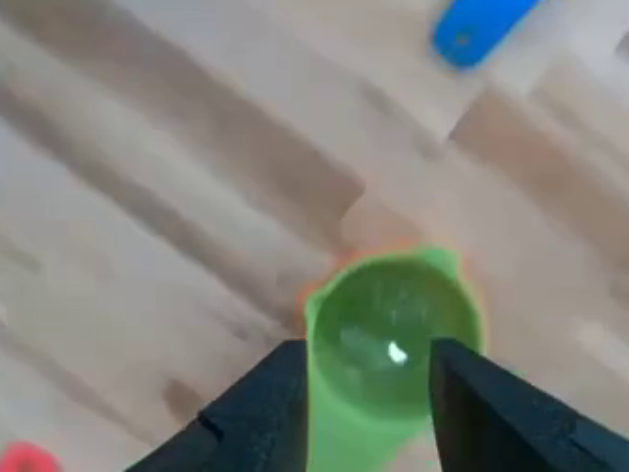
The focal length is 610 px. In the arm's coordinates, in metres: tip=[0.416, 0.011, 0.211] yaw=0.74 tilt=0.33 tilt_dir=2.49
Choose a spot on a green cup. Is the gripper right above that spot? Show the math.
Green cup: at (391, 326)
Going straight down, the gripper lands at: (363, 286)
Error right in the picture ≈ 0.013 m
Error up in the picture ≈ -0.020 m
Picture right, in the arm's axes = (cos(yaw), sin(yaw)) = (cos(0.74), sin(0.74)) = (0.738, 0.674)
Picture up, in the arm's axes = (-sin(yaw), cos(yaw)) = (-0.674, 0.738)
Move = error right · picture right + error up · picture up = 0.013 · (0.738, 0.674) + (-0.020) · (-0.674, 0.738) = (0.023, -0.006) m
Target = tip + move = (0.416, 0.011) + (0.023, -0.006) = (0.439, 0.005) m
Length of the move = √(0.023² + (-0.006)²) = 0.024 m
Lined up (within 0.02 m)? 0.024 ≥ 0.02, so no
